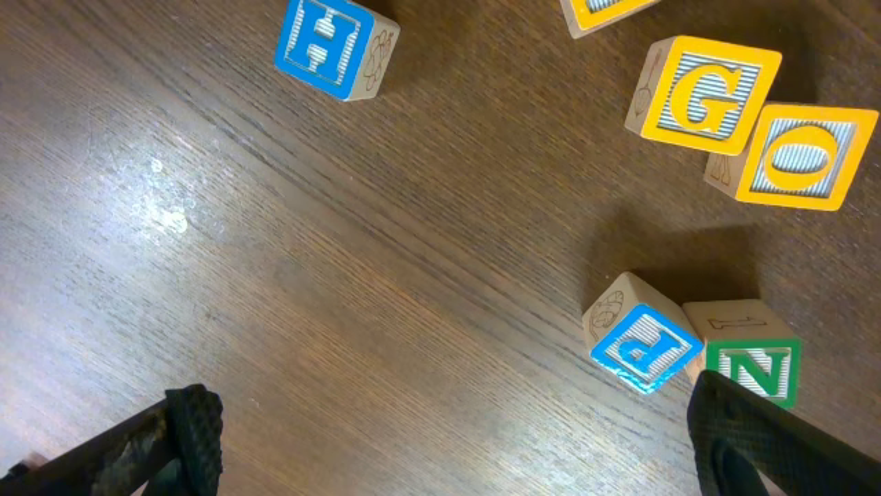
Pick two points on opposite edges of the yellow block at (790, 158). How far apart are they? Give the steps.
True span ≈ 3.0 cm
Endpoints: (786, 205), (795, 105)
Span in the image = √((795 - 786)² + (205 - 105)²) = 100 px
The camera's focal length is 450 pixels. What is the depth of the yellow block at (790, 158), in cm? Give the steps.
Distance from the camera = focal length · true span / span in the image = 450 · 3.0 / 100 = 13.5 cm
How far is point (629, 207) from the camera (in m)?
0.181
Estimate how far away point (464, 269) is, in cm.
20.5
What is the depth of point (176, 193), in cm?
22.2
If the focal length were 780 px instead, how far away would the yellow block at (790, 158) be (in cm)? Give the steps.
Distance from the camera = focal length · true span / span in the image = 780 · 3.0 / 100 = 23.4 cm
